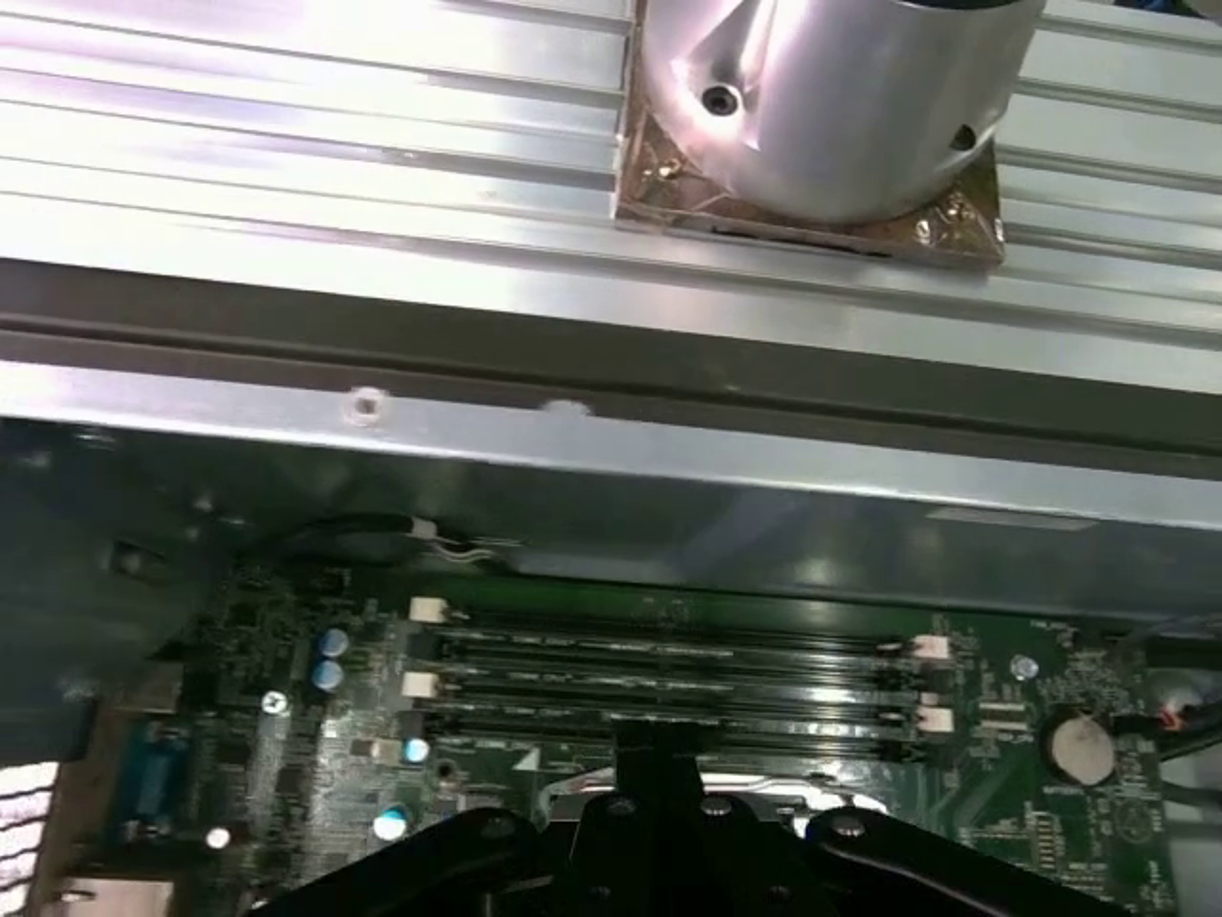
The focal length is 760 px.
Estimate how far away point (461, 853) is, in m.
0.10
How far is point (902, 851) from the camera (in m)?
0.10
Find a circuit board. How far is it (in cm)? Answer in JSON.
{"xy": [434, 698], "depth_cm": 20.8}
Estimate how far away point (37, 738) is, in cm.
16.3
